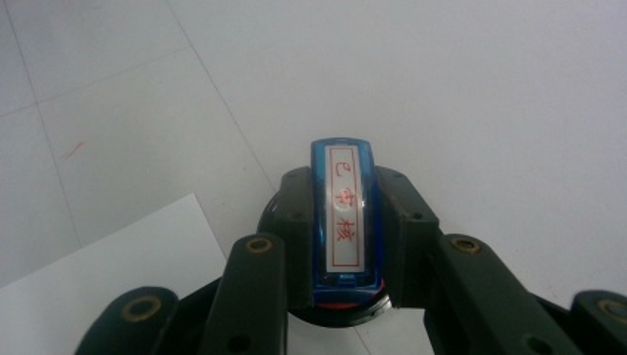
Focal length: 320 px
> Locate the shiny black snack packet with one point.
No shiny black snack packet visible.
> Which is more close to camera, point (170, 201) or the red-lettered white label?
red-lettered white label
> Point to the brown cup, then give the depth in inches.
Not in this picture.
